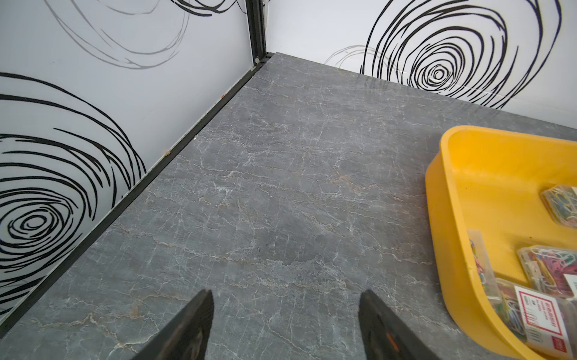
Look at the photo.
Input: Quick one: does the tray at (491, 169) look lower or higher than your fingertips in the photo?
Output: higher
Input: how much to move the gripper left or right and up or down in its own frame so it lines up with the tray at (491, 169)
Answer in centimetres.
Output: right 29.5, down 2.7
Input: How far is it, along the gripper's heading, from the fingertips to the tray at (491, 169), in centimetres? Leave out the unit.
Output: 20.3
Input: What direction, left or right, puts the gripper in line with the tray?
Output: right
